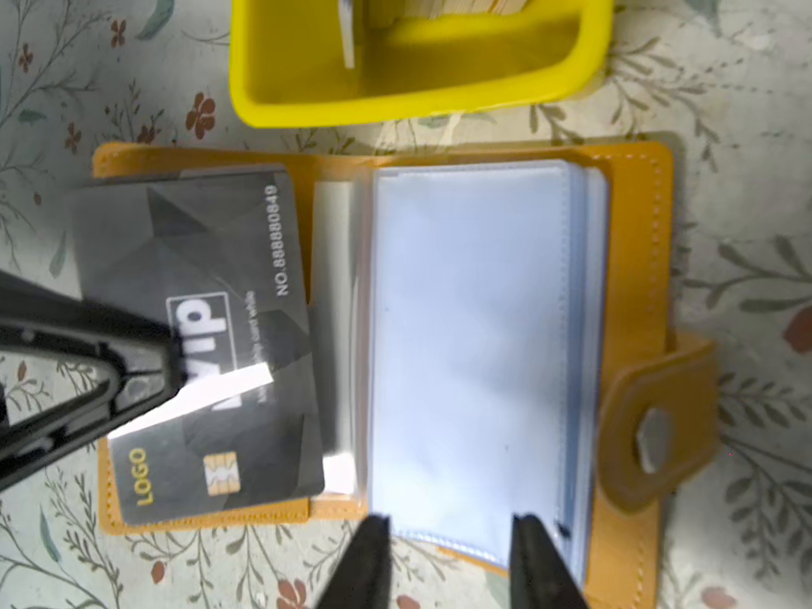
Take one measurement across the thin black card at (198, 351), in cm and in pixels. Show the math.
True span: about 8.6 cm
Edge pixels: (175, 176), (220, 512)
Apparent span = sqrt((220 - 175)^2 + (512 - 176)^2) = 339 px
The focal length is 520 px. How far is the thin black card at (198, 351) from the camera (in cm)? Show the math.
Distance = focal length * true span / apparent span = 520 * 8.6 / 339 = 13.2 cm
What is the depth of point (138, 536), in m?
0.22
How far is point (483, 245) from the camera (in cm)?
13.6
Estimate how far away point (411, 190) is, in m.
0.14
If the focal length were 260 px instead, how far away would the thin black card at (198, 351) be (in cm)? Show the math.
Distance = focal length * true span / apparent span = 260 * 8.6 / 339 = 6.6 cm
